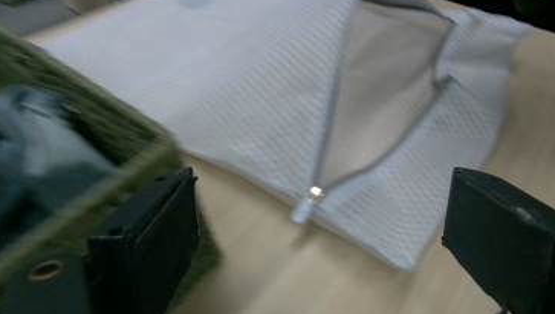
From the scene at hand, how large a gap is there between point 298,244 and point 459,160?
0.169 metres

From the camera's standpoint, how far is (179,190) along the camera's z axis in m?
0.089

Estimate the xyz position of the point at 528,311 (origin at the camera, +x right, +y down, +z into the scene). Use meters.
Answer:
(0.052, 0.032, 0.065)

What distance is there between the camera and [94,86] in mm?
175

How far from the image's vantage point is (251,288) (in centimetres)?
21.8

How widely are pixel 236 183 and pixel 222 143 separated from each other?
46 millimetres

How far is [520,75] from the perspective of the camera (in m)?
0.378

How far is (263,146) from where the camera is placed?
0.301 metres

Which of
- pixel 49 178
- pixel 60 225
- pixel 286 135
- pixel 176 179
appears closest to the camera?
pixel 176 179

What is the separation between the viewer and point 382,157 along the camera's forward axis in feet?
0.960

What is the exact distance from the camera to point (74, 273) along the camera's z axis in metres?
0.062

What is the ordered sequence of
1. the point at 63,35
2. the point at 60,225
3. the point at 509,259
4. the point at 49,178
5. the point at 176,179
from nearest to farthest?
the point at 509,259, the point at 176,179, the point at 60,225, the point at 49,178, the point at 63,35

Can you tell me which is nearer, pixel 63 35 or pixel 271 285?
pixel 271 285

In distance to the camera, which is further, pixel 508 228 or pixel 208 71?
pixel 208 71

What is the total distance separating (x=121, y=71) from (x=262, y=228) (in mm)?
258

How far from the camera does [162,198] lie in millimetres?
82

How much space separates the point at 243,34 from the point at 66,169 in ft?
1.002

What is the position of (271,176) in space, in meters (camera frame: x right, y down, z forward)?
(-0.005, 0.017, 0.279)

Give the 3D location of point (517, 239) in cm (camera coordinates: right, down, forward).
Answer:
(5.2, 1.8, 6.8)

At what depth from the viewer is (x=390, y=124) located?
0.320 meters

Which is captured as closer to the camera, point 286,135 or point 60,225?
point 60,225

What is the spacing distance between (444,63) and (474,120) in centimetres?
8.3

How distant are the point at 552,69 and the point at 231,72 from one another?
1.262 ft
